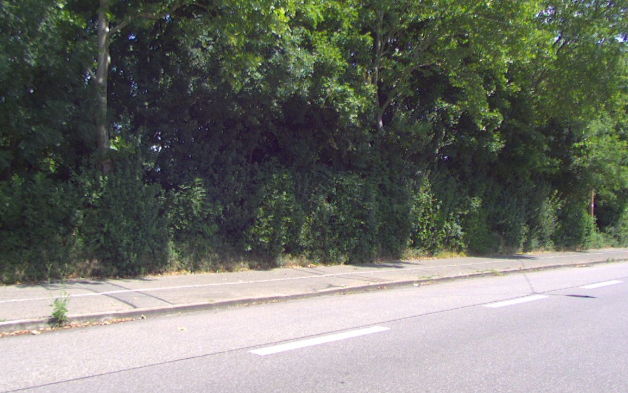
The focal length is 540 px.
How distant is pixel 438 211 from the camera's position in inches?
914

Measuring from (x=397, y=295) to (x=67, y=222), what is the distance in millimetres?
7648

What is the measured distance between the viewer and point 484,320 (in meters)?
9.23

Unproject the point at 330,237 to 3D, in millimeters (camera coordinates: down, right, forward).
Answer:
(1308, 517, 18224)

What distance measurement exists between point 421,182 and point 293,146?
7162 mm

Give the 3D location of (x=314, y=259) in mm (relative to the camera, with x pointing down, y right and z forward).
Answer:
(1974, 0, 17617)

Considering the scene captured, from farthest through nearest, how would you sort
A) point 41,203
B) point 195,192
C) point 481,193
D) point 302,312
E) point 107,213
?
1. point 481,193
2. point 195,192
3. point 107,213
4. point 41,203
5. point 302,312

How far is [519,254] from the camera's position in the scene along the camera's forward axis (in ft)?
89.3

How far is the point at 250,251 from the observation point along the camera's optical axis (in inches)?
623

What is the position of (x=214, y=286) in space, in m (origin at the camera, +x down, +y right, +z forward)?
(1.90, -2.19, 11.65)

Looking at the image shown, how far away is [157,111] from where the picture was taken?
45.9 ft

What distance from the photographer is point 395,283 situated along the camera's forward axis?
47.5ft

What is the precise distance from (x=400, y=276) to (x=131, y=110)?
883 centimetres

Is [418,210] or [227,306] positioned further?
[418,210]

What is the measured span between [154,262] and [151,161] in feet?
8.28

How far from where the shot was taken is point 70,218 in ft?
38.4

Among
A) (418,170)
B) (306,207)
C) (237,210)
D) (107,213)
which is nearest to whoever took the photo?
(107,213)

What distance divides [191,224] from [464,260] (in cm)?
1249

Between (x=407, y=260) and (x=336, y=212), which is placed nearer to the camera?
(x=336, y=212)

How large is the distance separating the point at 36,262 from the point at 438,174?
17.0 meters

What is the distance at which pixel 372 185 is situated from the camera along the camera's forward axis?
19673mm

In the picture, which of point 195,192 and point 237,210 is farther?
point 237,210

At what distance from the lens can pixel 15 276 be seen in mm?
10518
